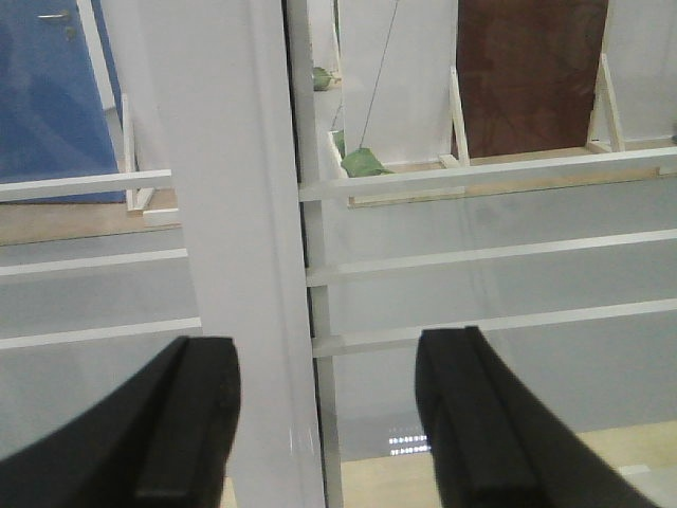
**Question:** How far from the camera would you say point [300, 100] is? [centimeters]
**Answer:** Approximately 34.8 centimeters

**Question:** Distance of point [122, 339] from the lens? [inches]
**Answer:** Approximately 15.9 inches

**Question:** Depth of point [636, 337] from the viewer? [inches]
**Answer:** Approximately 17.3 inches

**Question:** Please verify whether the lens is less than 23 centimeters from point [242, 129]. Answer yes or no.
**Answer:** No

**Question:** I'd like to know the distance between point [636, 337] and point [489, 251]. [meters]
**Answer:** Approximately 0.163 meters

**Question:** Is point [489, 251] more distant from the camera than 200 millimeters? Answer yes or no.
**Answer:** Yes

